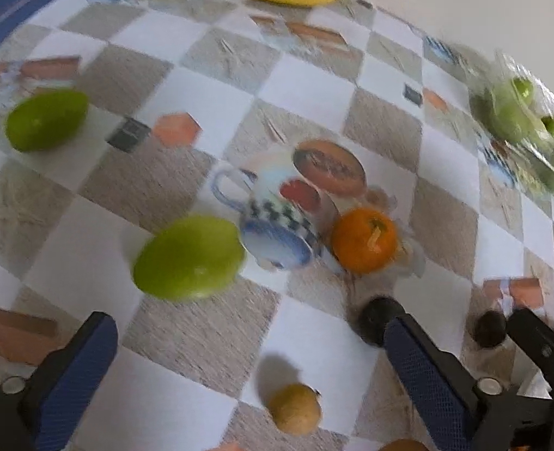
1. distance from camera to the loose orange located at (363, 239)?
Approximately 173 millimeters.
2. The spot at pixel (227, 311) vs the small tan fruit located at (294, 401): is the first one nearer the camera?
Nope.
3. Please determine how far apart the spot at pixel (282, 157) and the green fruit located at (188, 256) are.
Approximately 103 millimeters.
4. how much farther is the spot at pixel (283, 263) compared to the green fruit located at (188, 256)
Approximately 47 millimeters.
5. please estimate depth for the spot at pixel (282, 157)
Approximately 216 millimeters.
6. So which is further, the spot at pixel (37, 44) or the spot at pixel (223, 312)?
The spot at pixel (37, 44).
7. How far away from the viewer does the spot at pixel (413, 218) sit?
Approximately 224 millimeters.
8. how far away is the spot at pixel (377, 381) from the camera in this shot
Approximately 174 millimeters.
